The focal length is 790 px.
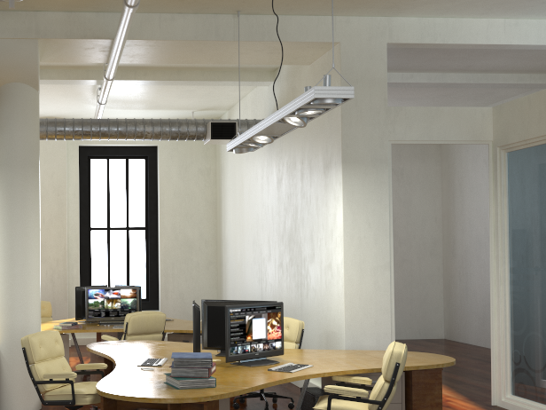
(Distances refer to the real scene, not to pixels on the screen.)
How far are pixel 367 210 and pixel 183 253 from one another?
23.0 ft

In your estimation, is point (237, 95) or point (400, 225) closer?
point (237, 95)

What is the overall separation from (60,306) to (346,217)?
7522 millimetres

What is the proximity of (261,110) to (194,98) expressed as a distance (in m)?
1.57

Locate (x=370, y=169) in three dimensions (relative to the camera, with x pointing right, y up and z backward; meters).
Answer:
(1.07, 0.40, -9.31)

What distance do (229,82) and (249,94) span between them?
1.58 meters

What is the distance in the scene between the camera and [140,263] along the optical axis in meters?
23.4

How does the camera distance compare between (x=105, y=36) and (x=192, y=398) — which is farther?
(x=105, y=36)

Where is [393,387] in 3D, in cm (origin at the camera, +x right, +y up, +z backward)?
(92, -143, -638)

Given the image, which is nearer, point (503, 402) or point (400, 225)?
point (503, 402)

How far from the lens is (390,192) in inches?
369

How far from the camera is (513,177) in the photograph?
373 inches

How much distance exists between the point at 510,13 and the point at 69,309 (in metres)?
9.38

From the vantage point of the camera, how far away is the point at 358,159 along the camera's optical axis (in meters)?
9.28

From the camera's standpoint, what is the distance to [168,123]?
11.6 meters

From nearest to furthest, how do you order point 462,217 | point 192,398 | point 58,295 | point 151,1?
1. point 192,398
2. point 151,1
3. point 58,295
4. point 462,217

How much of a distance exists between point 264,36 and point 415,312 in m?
9.26

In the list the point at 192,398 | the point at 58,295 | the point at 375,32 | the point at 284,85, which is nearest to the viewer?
the point at 192,398

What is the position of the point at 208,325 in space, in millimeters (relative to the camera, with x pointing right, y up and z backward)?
(-646, -1213, -7937)

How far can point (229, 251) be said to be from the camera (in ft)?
48.4

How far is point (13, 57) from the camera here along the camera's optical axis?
8.37m

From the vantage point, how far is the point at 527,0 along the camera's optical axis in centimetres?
922

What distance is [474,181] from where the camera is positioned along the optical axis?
1594cm
